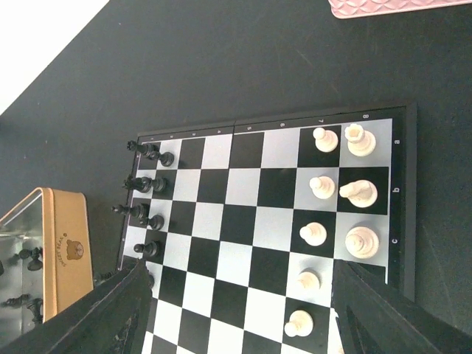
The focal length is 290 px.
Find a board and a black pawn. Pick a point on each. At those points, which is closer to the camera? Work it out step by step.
Board: at (237, 202), depth ≈ 24.4 cm
Black pawn: at (150, 250), depth ≈ 28.2 cm
Depths: 24.4 < 28.2
Closer: board
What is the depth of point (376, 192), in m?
0.182
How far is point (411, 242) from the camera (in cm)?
17.0
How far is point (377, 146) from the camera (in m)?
0.191
